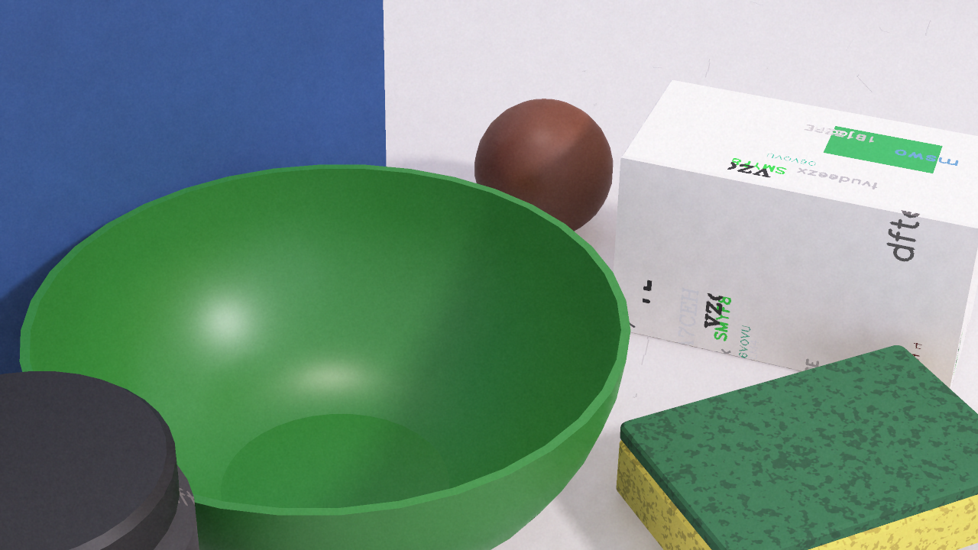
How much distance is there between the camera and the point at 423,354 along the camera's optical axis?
25.15 inches

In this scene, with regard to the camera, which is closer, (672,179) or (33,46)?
(33,46)

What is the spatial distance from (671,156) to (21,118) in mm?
227

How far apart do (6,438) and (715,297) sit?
1.005 ft

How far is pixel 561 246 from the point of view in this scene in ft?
1.988

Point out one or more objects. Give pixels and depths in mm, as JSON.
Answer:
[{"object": "box", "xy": [797, 231], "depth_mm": 630}, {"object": "ball", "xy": [548, 160], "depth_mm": 699}]

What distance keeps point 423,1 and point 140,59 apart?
35.5 centimetres

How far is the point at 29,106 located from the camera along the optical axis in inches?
22.28

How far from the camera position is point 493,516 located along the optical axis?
1.657ft

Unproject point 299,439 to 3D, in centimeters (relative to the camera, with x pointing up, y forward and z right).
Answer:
(-5.7, 61.7, -6.6)

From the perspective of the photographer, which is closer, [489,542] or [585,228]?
[489,542]

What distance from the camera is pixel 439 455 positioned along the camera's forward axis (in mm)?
611

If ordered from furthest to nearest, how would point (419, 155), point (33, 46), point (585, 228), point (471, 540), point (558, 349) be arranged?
point (419, 155) > point (585, 228) > point (558, 349) > point (33, 46) > point (471, 540)

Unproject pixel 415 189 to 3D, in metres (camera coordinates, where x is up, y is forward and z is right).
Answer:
(0.031, 0.636, -0.026)

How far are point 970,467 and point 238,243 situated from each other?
26.3 cm

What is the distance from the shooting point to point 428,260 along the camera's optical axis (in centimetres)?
64.2

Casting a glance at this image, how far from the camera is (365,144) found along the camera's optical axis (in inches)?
26.78

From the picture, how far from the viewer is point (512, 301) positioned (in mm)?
626
